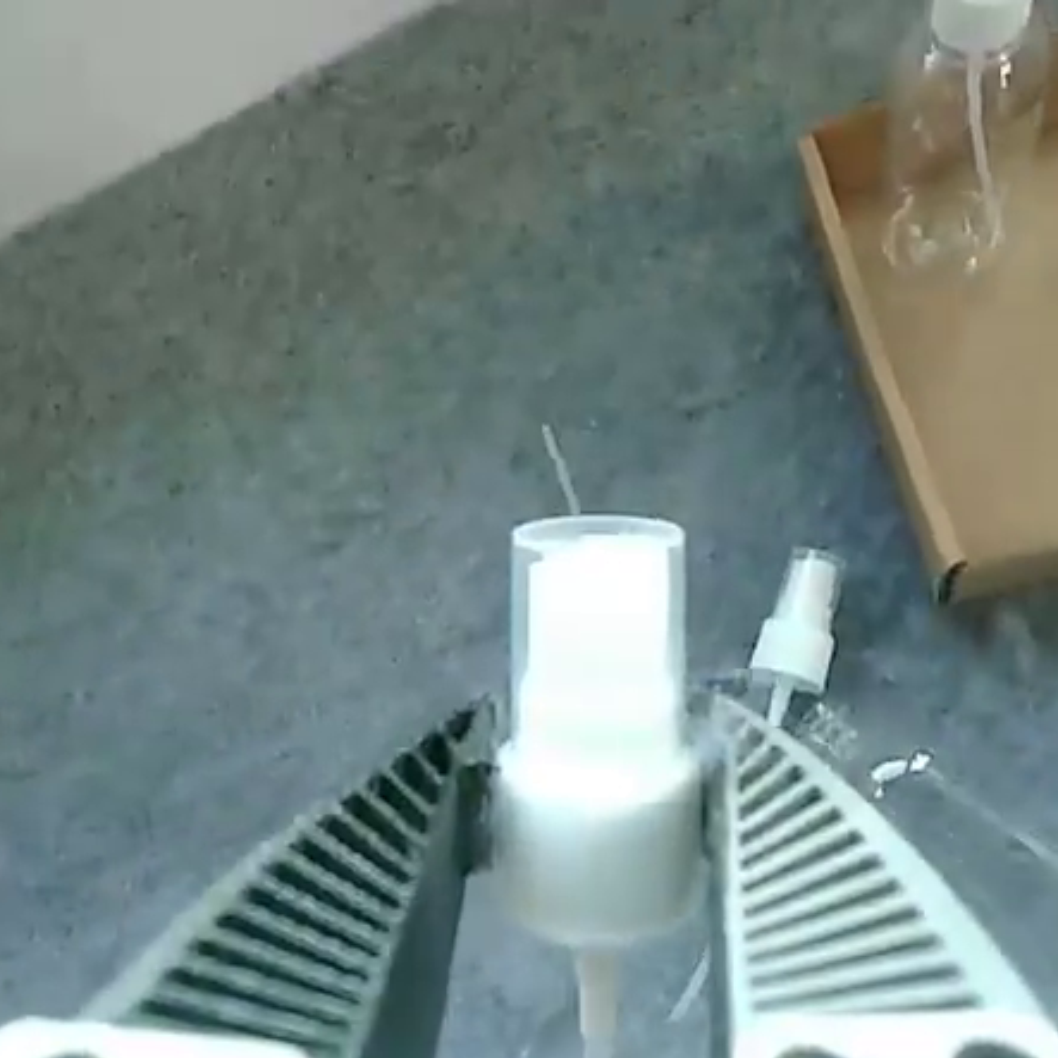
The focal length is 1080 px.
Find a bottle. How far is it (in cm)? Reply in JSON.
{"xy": [968, 82], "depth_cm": 27.5}
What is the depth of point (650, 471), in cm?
36.5
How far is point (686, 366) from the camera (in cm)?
37.2
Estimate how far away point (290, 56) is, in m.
0.447
